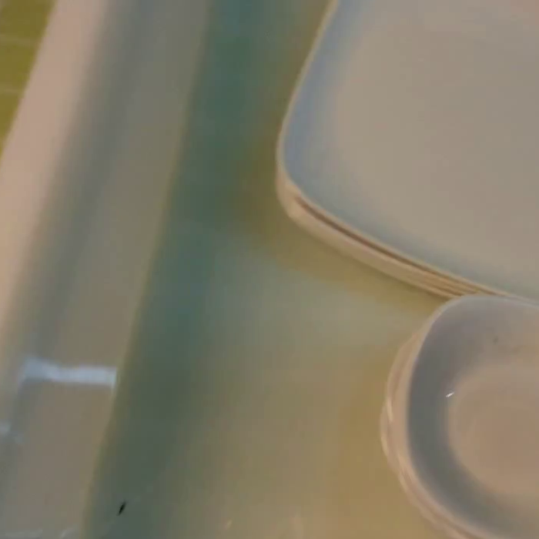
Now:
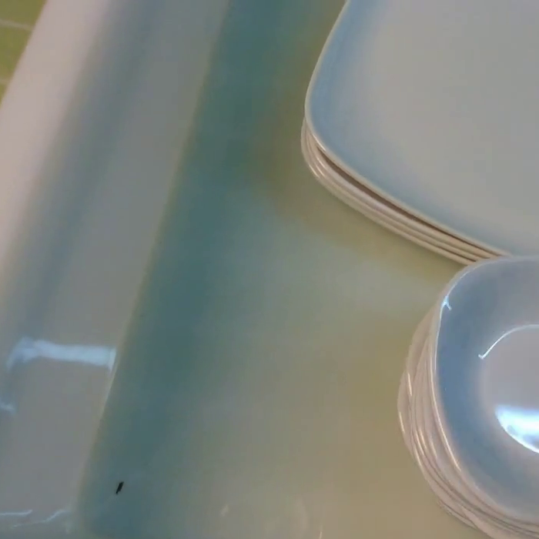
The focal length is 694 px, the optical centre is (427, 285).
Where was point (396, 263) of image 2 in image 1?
[373, 294]
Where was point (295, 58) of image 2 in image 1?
[273, 102]
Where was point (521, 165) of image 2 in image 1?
[489, 197]
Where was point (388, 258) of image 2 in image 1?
[366, 289]
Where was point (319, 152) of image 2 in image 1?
[295, 196]
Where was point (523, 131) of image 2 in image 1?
[491, 165]
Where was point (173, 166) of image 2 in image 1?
[159, 211]
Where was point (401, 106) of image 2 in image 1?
[373, 146]
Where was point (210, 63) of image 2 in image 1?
[192, 110]
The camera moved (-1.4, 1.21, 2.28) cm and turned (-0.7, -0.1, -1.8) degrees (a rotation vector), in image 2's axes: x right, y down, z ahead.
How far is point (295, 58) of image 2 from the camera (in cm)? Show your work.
In image 1: (273, 102)
Lens distortion: small
Corrected for the turn = (273, 102) rotated by (0.7, 0.1, 1.8) degrees = (280, 88)
Disparity in y = 88 - 58 = 30 px
Pixels from centre = 88 - 285 = -197 px
Depth = (focal length * move down - pixels from centre * move ahead) / disparity = (694 * 1.21 - (-197) * 2.28) / 30 = (839.74 - (-449.16)) / 30 = 1288.9 / 30 = 43.0 cm
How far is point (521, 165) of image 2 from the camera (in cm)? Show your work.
In image 1: (489, 197)
Lens distortion: small
Corrected for the turn = (489, 197) rotated by (0.7, 0.1, 1.8) degrees = (493, 190)
Disparity in x = 493 - 521 = -28 px
Pixels from centre = 493 - 427 = 66 px
Depth = (focal length * move right - pixels from centre * move ahead) / disparity = (694 * (-1.4) - 66 * 2.28) / (-28) = (-971.6 - 150.48) / (-28) = -1122.08 / (-28) = 40.1 cm
